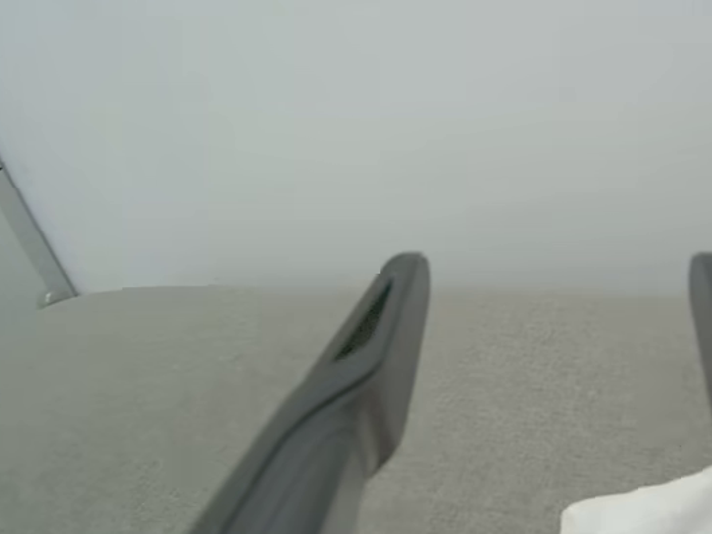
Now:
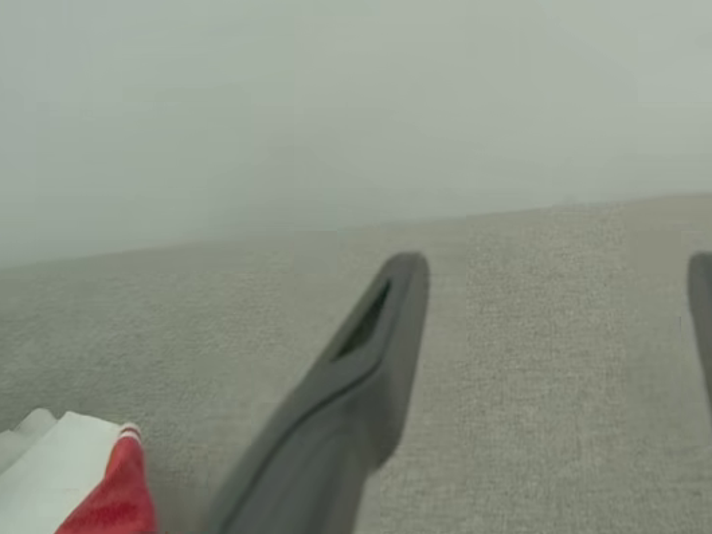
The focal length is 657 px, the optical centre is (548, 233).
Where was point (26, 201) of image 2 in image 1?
[305, 226]
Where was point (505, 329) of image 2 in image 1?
out of view
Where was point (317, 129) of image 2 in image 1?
[575, 187]
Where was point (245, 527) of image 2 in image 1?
on the gripper
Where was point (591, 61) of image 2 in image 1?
out of view
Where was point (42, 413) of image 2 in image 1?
hidden
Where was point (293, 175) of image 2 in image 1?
[544, 228]
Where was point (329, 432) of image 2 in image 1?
on the gripper
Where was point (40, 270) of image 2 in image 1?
[322, 301]
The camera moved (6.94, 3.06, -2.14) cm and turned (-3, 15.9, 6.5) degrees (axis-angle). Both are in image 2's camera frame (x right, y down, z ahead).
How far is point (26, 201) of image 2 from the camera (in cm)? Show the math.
Match in image 1: (305, 226)
Lens distortion: too large to triangulate
Depth by eye ≈ 68.4 cm
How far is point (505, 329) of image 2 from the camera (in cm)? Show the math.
Match in image 1: out of view, so can't triangulate
Depth by eye ≈ 35.9 cm
